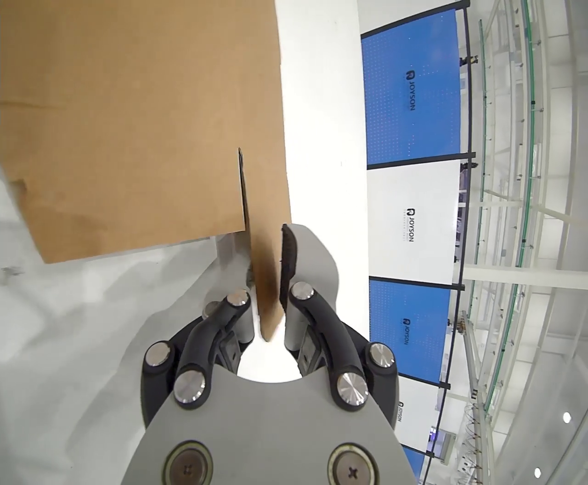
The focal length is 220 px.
<question>farther from camera: the surface at x=79, y=223 or the table @ x=317, y=92?</question>
<answer>table @ x=317, y=92</answer>
<question>The surface at x=446, y=306 vs the surface at x=280, y=184, which is nearer the lens?</question>
<answer>surface at x=280, y=184</answer>
<question>How far does the surface at x=97, y=59 lie from the point of view of this shot? [centimeters] Just the number.</question>
<answer>7.5</answer>
<question>The surface at x=252, y=215 is less than 30 cm from camera, true?</question>
<answer>Yes.</answer>
<question>From where this photo was taken, how far away is the surface at x=489, y=115? [centimeters] Just the number.</question>
<answer>308.0</answer>
<question>From this vantage point, how far off is the surface at x=501, y=125? [centimeters] Just the number.</question>
<answer>301.5</answer>
<question>how far is it the surface at x=280, y=184 to the table @ x=317, y=92
[centimeters] Just the number.</question>
<answer>13.8</answer>
